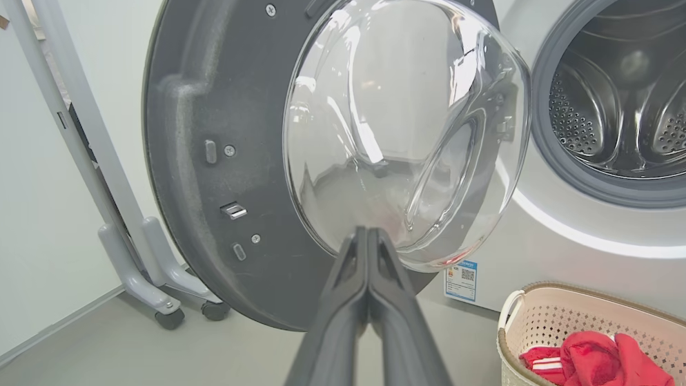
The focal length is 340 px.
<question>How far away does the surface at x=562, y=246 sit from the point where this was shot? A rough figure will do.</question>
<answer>The depth is 53 cm.</answer>
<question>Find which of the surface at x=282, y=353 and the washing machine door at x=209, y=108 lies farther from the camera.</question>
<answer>the surface at x=282, y=353</answer>
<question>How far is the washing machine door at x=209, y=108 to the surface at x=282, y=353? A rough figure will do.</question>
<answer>Straight line: 51 cm.</answer>
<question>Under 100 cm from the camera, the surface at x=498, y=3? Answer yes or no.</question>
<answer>Yes</answer>
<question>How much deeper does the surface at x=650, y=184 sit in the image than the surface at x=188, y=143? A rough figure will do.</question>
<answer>It's 22 cm deeper.</answer>
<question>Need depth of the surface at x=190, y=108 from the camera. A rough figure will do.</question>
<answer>Close to 23 cm.</answer>
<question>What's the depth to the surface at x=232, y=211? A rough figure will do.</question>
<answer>Estimated at 26 cm.</answer>
